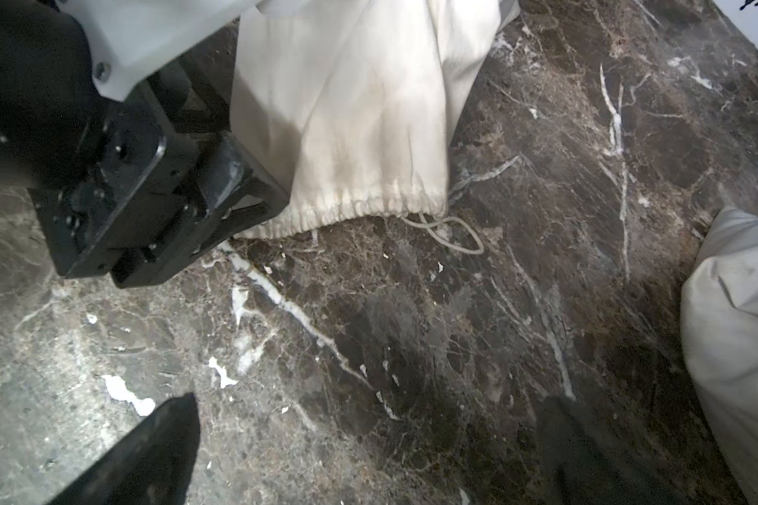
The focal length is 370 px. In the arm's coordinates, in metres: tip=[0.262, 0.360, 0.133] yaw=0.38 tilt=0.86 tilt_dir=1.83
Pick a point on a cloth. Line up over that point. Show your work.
Cloth: at (355, 75)
Going straight down, the gripper lands at: (336, 386)
Offset right in the image ≈ 0.000 m
Offset up in the image ≈ 0.138 m
Image right, in the arm's axes = (cos(yaw), sin(yaw)) = (cos(0.38), sin(0.38)) = (0.929, 0.371)
Image up, in the arm's axes = (-sin(yaw), cos(yaw)) = (-0.371, 0.929)
Move = offset right × image right + offset up × image up = 0.000 × (0.929, 0.371) + 0.138 × (-0.371, 0.929) = (-0.051, 0.128) m
Target = tip + move = (0.262, 0.360) + (-0.051, 0.128) = (0.211, 0.488) m
Distance to move = √((-0.051)² + 0.128²) = 0.138 m
Lined up before the move (within 0.02 m)? 0.138 ≥ 0.02, so no
